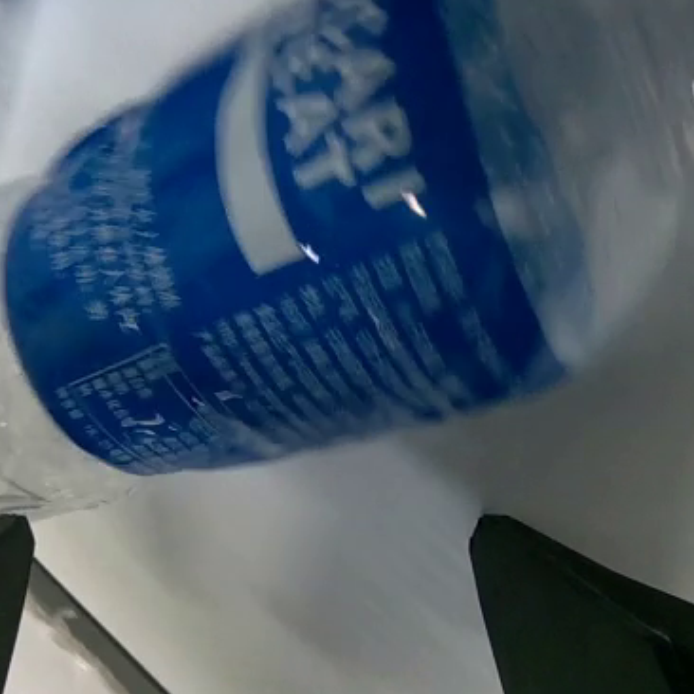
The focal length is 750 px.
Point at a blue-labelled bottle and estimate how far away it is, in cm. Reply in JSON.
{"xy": [391, 213], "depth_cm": 7.9}
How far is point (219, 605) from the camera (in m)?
0.20
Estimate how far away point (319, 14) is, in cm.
8.3
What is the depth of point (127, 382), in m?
0.10
